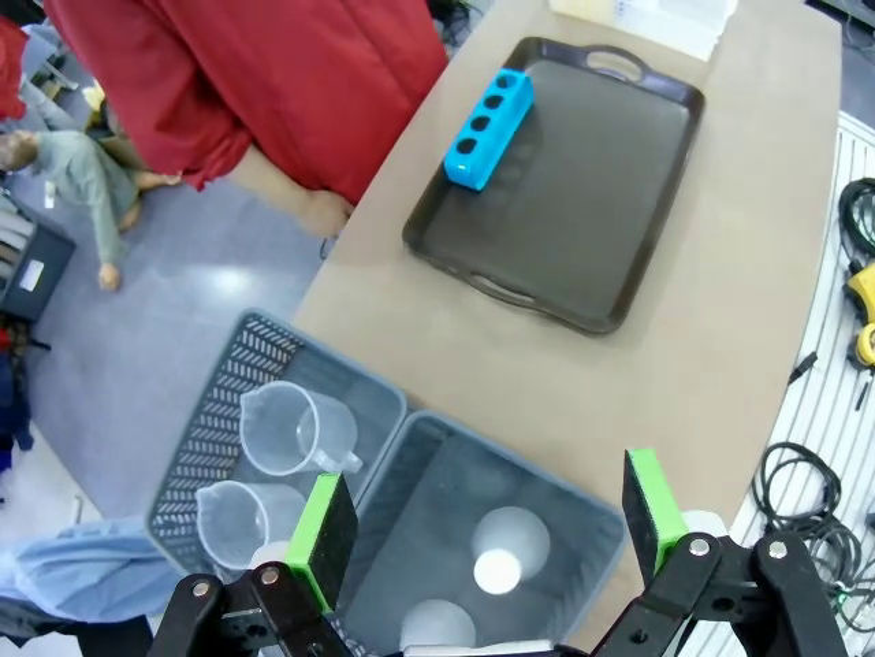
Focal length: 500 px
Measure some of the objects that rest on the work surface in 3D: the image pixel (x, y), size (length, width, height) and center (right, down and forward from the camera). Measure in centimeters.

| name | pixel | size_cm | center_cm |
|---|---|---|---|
| dark brown serving tray | [568, 225] | [42.5, 28.5, 1.7] | [17.2, -22.3, 60.3] |

